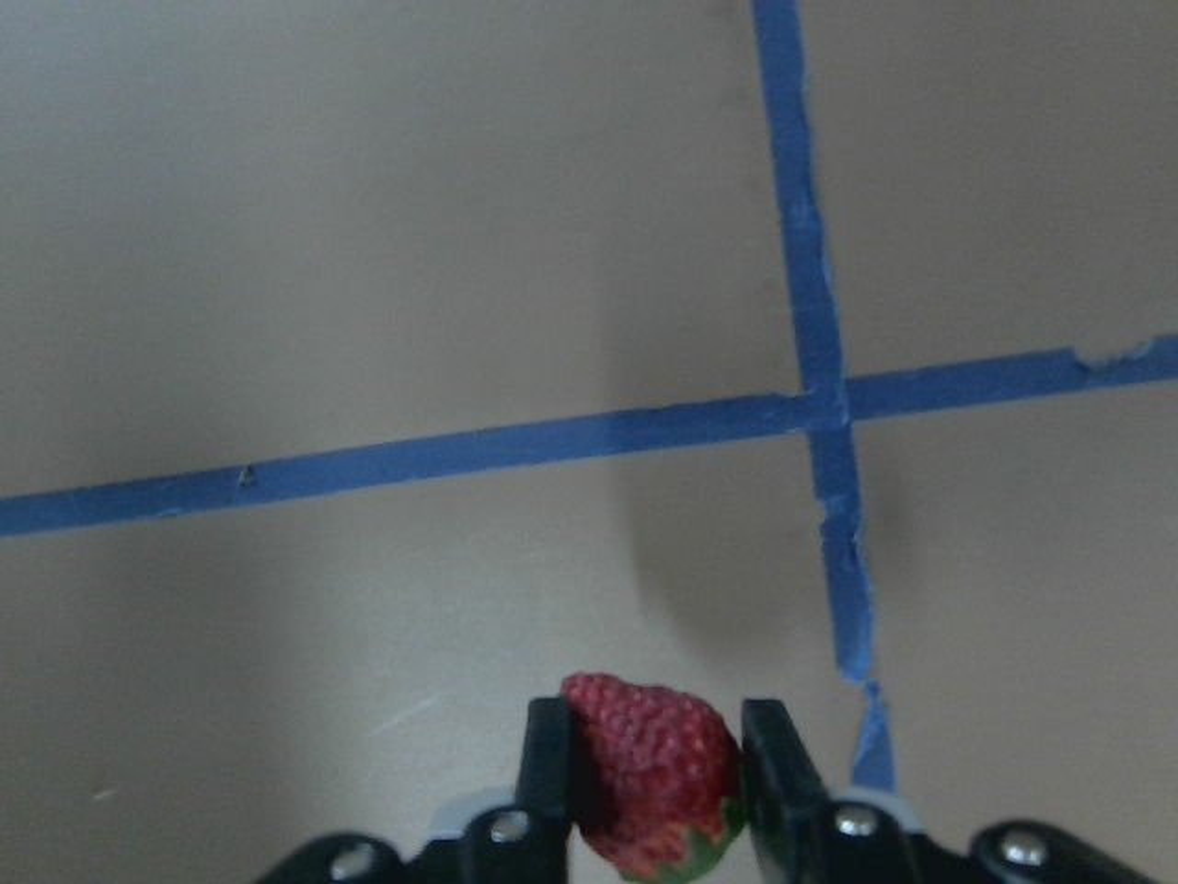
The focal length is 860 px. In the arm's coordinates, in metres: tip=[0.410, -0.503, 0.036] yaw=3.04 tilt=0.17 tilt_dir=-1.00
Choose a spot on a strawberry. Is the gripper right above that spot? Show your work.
Strawberry: pixel (654, 774)
Going straight down, the gripper lands at: (656, 752)
Error right in the picture ≈ 0.001 m
Error up in the picture ≈ 0.002 m
Picture right, in the arm's axes = (cos(yaw), sin(yaw)) = (cos(3.04), sin(3.04)) = (-0.995, 0.101)
Picture up, in the arm's axes = (-sin(yaw), cos(yaw)) = (-0.101, -0.995)
Move = error right × picture right + error up × picture up = 0.001 × (-0.995, 0.101) + 0.002 × (-0.101, -0.995) = (-0.001, -0.002) m
Goal = tip + move = (0.410, -0.503) + (-0.001, -0.002) = (0.409, -0.505) m
Distance to move = √((-0.001)² + (-0.002)²) = 0.002 m
Lined up (within 0.02 m)? 0.002 < 0.02, so yes
